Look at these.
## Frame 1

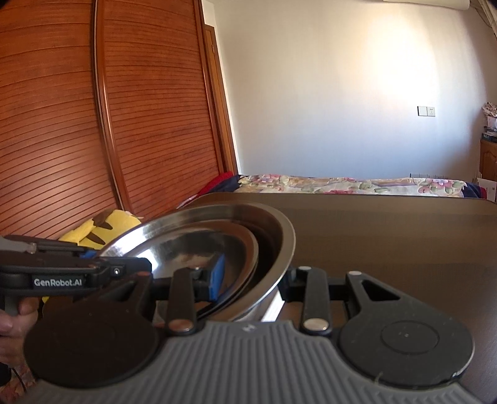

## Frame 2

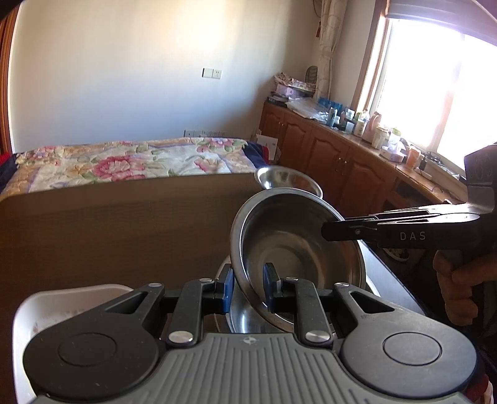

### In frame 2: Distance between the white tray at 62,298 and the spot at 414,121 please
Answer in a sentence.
The segment joining the white tray at 62,298 and the spot at 414,121 has a length of 2.01m.

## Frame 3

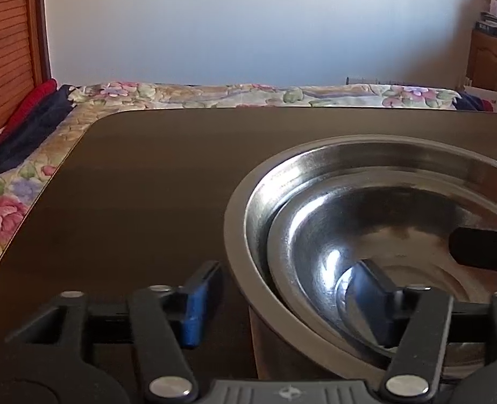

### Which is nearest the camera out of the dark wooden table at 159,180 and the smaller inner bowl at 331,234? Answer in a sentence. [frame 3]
Between the dark wooden table at 159,180 and the smaller inner bowl at 331,234, the one that comes first in depth is the smaller inner bowl.

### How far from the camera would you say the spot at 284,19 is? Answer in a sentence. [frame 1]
Seen from the camera, the spot at 284,19 lies at a depth of 1.67m.

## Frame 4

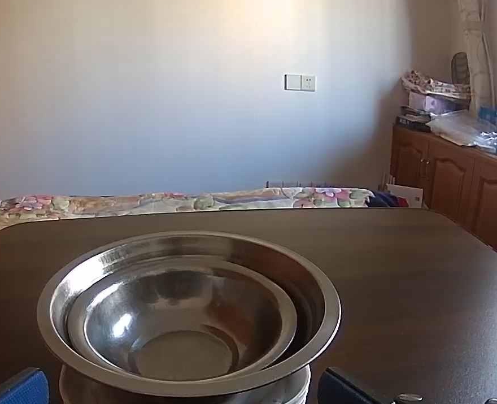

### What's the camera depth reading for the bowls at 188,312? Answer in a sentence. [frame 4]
The bowls at 188,312 sit 0.29m from the camera.

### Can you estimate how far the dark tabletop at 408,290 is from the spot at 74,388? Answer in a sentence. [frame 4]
The dark tabletop at 408,290 lies at a distance from the spot at 74,388 of about 0.33m.

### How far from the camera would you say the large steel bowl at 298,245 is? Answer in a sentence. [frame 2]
The large steel bowl at 298,245 lies at roughly 0.21m from the camera.

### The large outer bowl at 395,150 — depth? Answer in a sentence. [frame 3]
Looking through the camera, the large outer bowl at 395,150 is about 0.21m away.

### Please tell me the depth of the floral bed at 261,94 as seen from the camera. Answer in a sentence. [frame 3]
The floral bed at 261,94 lies at roughly 1.38m from the camera.

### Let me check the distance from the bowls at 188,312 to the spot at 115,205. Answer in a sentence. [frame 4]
The actual distance between the bowls at 188,312 and the spot at 115,205 is close to 1.25m.

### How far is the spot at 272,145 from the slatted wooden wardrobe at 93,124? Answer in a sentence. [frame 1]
Measured point to point, the spot at 272,145 and the slatted wooden wardrobe at 93,124 are 1.76m apart.

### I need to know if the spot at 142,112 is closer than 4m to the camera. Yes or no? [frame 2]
Yes

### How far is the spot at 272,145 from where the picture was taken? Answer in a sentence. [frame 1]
Relative to the camera, the spot at 272,145 sits at a depth of 2.25m.

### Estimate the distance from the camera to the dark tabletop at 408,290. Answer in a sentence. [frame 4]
Looking through the camera, the dark tabletop at 408,290 is about 0.41m away.

